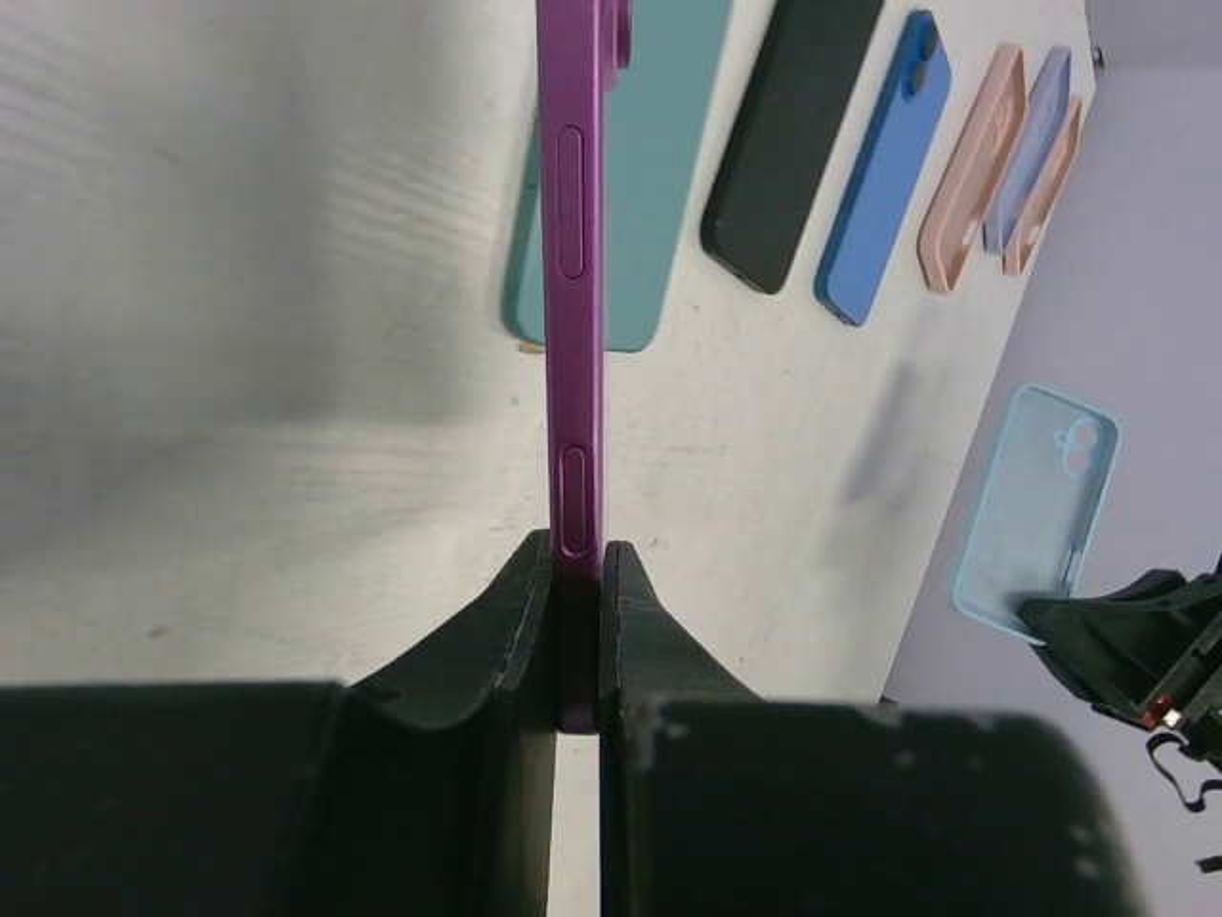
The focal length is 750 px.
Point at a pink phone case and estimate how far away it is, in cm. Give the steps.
Pixel: (974, 176)
Endpoints: (928, 282), (1022, 61)
Span in pixels = √((1022 - 928)² + (282 - 61)²) = 240 px
Real span ≈ 16.0 cm
Distance from the camera = focal length × real span / span in pixels = 750 × 16.0 / 240 = 50.0 cm
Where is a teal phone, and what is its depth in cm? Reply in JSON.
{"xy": [659, 100], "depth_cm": 22.8}
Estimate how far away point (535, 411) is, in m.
0.240
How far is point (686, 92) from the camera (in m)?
0.236
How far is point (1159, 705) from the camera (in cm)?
42.0
